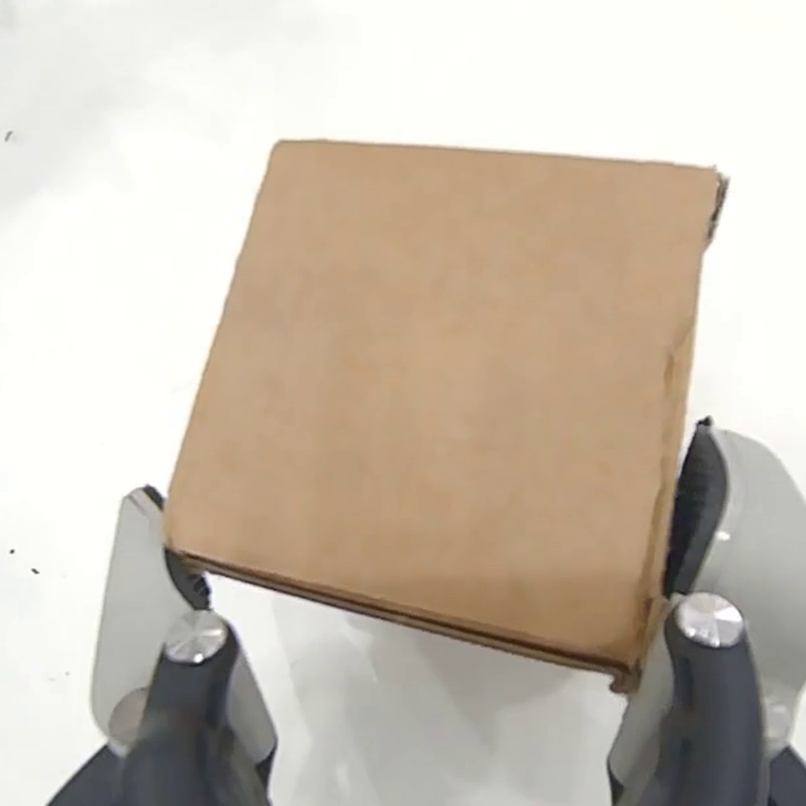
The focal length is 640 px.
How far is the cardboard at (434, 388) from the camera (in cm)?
10.2
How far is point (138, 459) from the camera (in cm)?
19.5
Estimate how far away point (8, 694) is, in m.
0.185
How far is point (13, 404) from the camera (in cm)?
20.6
